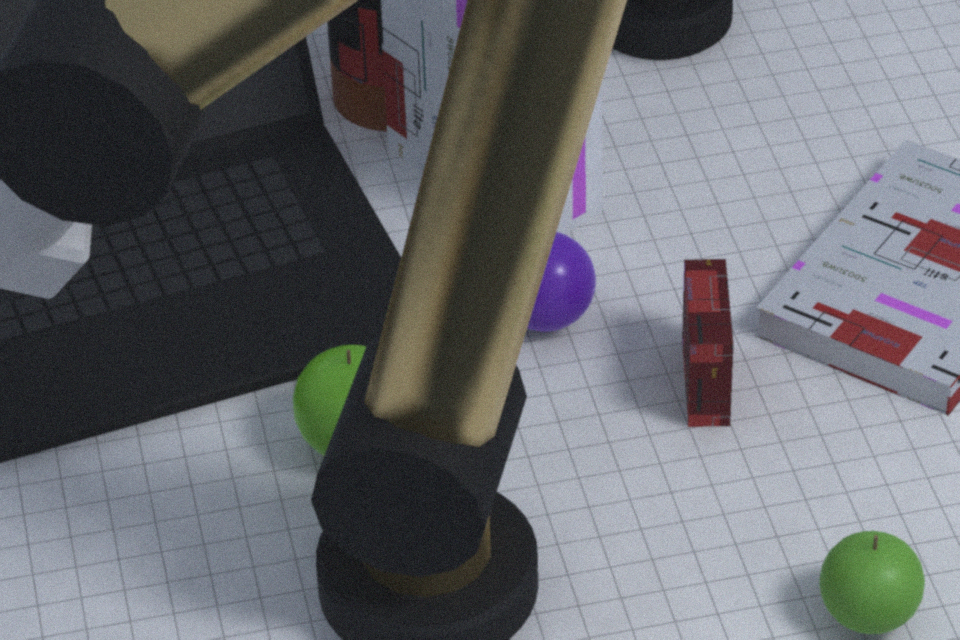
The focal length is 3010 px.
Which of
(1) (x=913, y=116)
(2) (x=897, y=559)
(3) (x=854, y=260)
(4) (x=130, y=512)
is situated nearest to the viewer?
(2) (x=897, y=559)

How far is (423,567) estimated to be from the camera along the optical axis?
1.713 m

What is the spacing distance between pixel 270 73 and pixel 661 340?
0.353 m

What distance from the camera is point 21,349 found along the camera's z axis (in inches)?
77.13

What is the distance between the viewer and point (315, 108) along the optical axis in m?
2.126

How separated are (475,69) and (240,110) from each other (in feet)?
2.076

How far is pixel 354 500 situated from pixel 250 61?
333mm

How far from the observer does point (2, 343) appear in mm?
1964

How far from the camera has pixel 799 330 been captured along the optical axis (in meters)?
1.943

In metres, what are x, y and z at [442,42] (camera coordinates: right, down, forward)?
(-0.025, -0.184, 2.000)

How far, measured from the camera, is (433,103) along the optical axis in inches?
80.56

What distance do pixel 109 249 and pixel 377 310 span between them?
0.194m

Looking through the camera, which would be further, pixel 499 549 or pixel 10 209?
pixel 499 549

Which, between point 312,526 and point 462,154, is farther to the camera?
point 312,526

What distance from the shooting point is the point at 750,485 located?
6.120 ft

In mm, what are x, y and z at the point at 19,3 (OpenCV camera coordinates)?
(-312, -214, 2043)

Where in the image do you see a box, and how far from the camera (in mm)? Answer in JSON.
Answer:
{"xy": [707, 343], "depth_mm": 1858}

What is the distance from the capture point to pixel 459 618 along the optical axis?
1.742m
